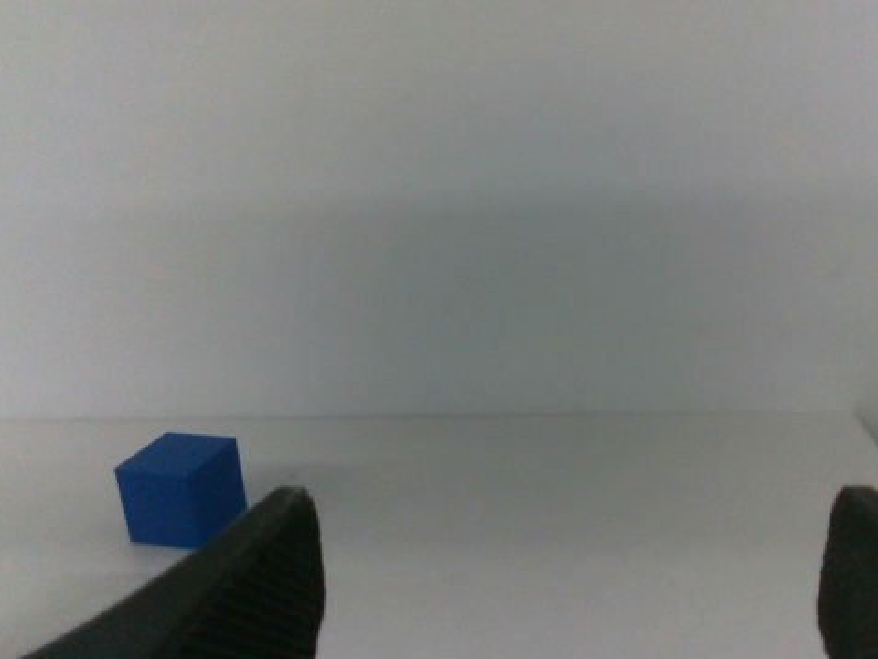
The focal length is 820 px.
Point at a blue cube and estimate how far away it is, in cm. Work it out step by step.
Position in the image: (183, 489)
Endpoints: (181, 434), (181, 548)
Span in pixels = 548 - 434 = 114 px
True span ≈ 7.2 cm
Distance = focal length × true span / span in pixels = 820 × 7.2 / 114 = 51.8 cm
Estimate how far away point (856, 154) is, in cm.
59.2
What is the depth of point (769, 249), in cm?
61.8
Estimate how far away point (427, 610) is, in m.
0.44
